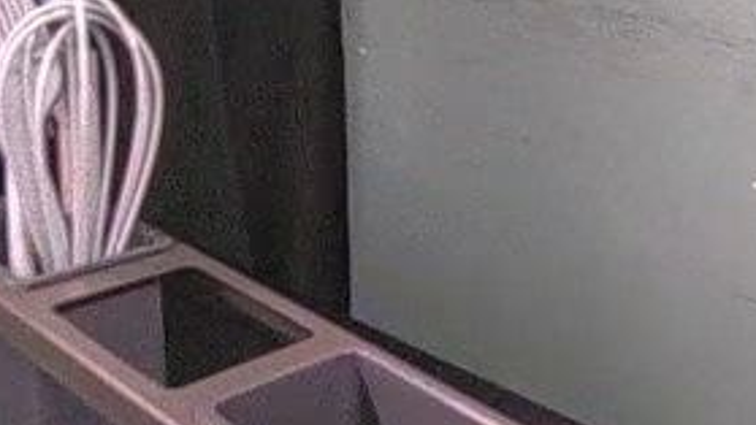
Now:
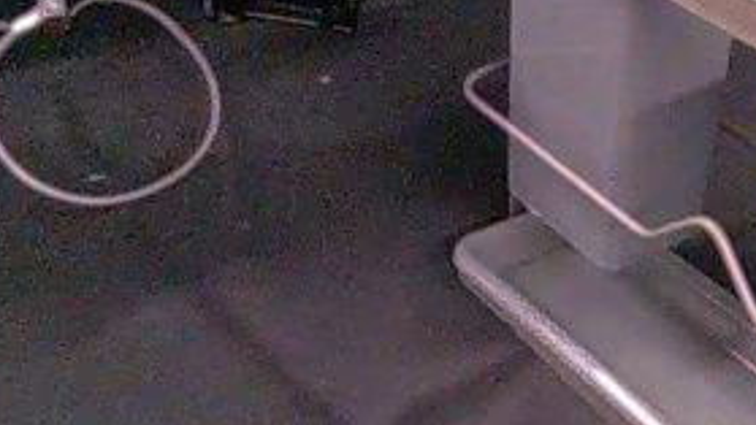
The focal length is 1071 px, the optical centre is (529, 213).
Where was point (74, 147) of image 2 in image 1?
out of view
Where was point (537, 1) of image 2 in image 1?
out of view
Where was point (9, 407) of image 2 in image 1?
out of view
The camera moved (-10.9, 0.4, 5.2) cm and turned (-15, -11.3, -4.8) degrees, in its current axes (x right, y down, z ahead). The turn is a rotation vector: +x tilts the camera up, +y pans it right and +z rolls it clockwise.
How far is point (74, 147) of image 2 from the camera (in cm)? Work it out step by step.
In image 1: out of view, so can't triangulate
Depth ≈ 46.5 cm
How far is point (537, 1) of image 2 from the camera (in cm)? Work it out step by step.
In image 1: out of view, so can't triangulate
Depth ≈ 31.9 cm
